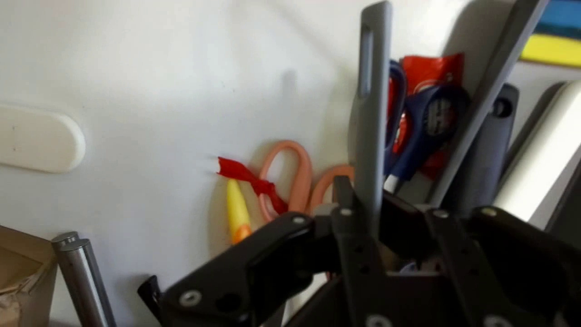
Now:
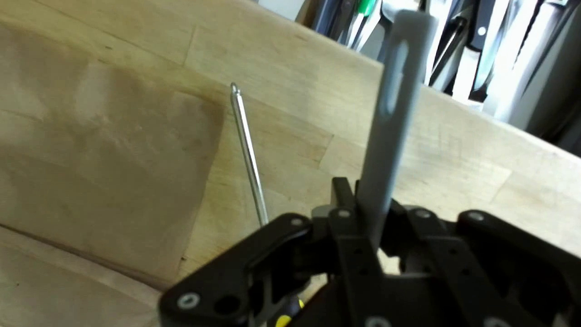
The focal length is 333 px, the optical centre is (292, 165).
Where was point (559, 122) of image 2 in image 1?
out of view
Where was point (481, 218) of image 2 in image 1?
on the gripper
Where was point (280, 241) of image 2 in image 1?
on the gripper
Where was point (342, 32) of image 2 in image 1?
out of view
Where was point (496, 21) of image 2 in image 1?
out of view
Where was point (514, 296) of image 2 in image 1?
on the gripper
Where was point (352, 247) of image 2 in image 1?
on the gripper
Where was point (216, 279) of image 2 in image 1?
on the gripper
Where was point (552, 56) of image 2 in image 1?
out of view
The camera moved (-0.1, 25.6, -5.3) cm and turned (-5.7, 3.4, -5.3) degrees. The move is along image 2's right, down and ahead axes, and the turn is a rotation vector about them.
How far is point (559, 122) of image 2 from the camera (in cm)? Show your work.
Same point in image 1: out of view, so can't triangulate
Depth ≈ 36.2 cm
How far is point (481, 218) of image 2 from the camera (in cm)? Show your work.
Same point in image 1: it moves with the camera, so can't triangulate
Depth ≈ 12.1 cm
